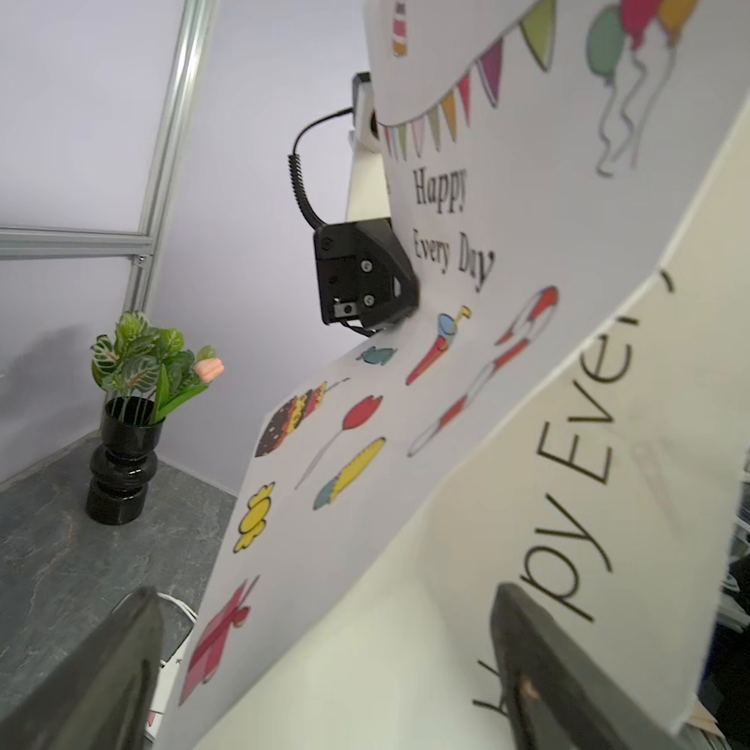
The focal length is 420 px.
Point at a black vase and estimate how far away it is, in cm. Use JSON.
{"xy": [122, 457], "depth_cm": 66.4}
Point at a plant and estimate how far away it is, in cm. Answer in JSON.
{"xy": [144, 363], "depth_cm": 65.7}
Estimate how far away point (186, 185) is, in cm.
79.6
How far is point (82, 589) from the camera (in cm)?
57.7
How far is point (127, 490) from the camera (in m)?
0.68
